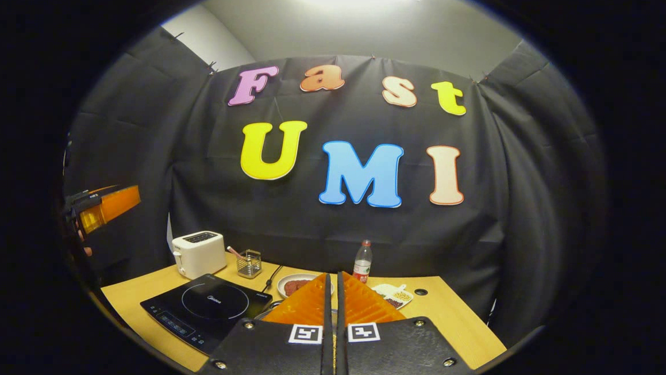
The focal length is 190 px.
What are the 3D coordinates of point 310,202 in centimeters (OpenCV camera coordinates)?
(-9.9, 7.4, 78.5)

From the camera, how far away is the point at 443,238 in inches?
27.07

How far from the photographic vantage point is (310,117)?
0.82m

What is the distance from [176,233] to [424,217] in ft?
4.34

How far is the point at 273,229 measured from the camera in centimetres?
78.7

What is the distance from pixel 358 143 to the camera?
2.575 feet

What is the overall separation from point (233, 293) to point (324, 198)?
0.55 m

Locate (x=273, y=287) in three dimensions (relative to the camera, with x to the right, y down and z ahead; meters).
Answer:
(-0.213, 0.406, 0.545)

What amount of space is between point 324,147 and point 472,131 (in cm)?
76.8

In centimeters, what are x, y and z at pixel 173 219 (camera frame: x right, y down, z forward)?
(-91.6, 19.2, 74.7)

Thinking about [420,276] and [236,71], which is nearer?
[420,276]

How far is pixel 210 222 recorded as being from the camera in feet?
2.62

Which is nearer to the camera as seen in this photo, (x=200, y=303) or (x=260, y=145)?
(x=200, y=303)

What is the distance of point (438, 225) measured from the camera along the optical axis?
700 mm

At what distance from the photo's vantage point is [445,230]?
691mm

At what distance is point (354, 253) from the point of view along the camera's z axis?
0.75 meters

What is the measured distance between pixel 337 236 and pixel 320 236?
0.246 feet

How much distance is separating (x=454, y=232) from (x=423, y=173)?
337 millimetres

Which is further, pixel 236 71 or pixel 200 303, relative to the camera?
pixel 236 71

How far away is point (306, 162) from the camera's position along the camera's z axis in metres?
0.80

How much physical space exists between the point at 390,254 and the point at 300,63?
127.3cm

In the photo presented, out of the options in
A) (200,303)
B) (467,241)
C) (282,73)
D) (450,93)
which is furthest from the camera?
(282,73)

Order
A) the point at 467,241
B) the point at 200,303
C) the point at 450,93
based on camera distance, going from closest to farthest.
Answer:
the point at 200,303 < the point at 467,241 < the point at 450,93
